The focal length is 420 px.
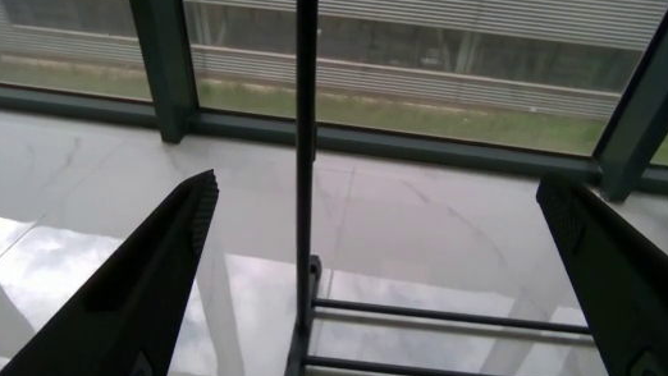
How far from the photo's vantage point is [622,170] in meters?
1.233

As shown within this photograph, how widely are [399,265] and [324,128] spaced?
22.99 inches

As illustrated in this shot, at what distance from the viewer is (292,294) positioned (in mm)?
944

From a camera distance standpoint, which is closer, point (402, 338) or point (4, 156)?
point (402, 338)

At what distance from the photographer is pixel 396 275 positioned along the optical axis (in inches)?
39.79

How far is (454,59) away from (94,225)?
1114 millimetres

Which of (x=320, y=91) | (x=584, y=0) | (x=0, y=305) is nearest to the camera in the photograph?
(x=0, y=305)

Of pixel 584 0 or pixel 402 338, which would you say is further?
pixel 584 0

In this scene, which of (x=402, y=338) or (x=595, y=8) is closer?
(x=402, y=338)

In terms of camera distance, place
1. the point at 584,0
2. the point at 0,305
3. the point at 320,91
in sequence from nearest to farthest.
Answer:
1. the point at 0,305
2. the point at 584,0
3. the point at 320,91

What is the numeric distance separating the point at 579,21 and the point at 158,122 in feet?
4.272

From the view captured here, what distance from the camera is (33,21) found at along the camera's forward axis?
1358 mm

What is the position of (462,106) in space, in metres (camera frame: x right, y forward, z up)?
(0.414, 1.346, 0.264)

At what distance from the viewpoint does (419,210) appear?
1.200 m

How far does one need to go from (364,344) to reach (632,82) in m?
1.102

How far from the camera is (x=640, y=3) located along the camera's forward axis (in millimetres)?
1114

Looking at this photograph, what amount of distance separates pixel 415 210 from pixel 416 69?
1.462 feet

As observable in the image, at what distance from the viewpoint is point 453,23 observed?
3.966 ft

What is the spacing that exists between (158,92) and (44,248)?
1.834 ft

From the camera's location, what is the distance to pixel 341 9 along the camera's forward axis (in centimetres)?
123.2

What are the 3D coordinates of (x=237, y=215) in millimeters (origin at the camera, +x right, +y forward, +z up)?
(-265, 1136, -74)

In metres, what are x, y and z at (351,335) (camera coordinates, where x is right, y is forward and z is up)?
(0.035, 0.878, -0.313)

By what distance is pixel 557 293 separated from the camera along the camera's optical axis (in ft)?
3.282
